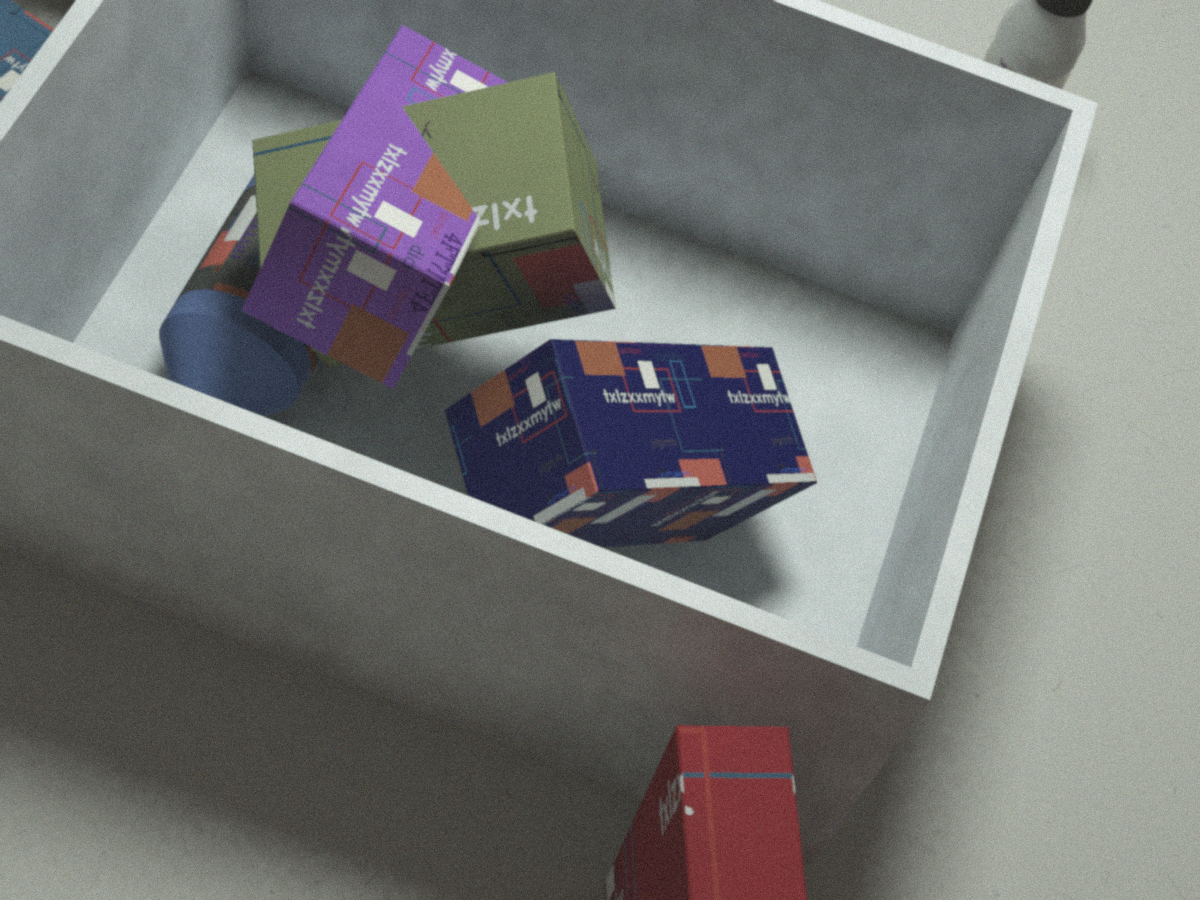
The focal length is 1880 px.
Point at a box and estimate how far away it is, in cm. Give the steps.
Position in the image: (373, 222)
Endpoints: (314, 164), (469, 244)
Apparent size = √((469 − 314)² + (244 − 164)²) = 174 px
Actual size ≈ 6.5 cm
Depth = focal length × actual size ÷ apparent size = 1880 × 6.5 ÷ 174 = 70.2 cm
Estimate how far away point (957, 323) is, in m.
0.930
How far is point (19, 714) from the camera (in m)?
0.768
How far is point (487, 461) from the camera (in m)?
0.759
